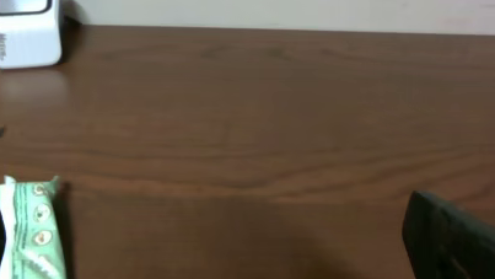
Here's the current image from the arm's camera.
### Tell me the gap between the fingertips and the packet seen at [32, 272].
About 187 millimeters

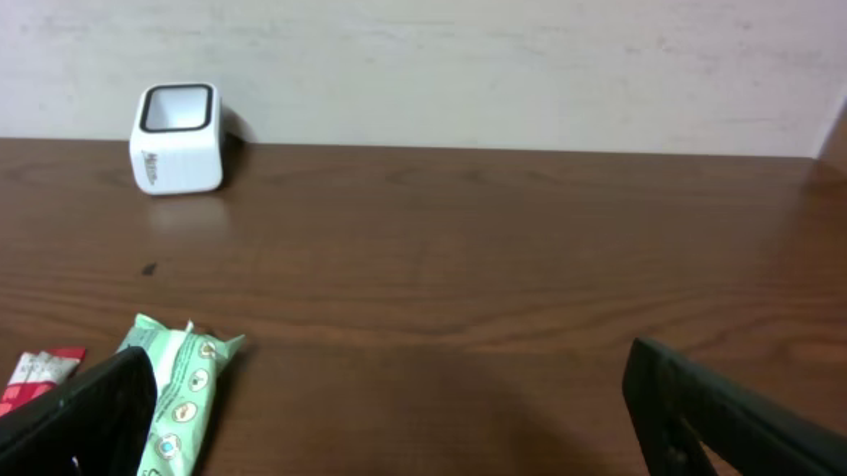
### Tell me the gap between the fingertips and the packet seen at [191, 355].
About 205 millimeters

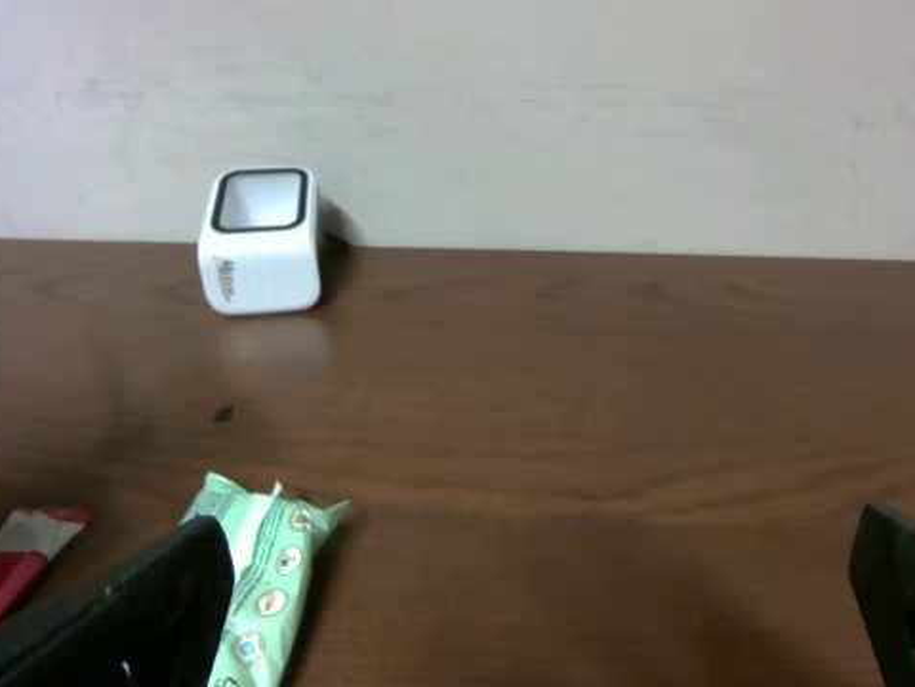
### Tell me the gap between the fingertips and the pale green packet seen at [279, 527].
About 204 millimeters

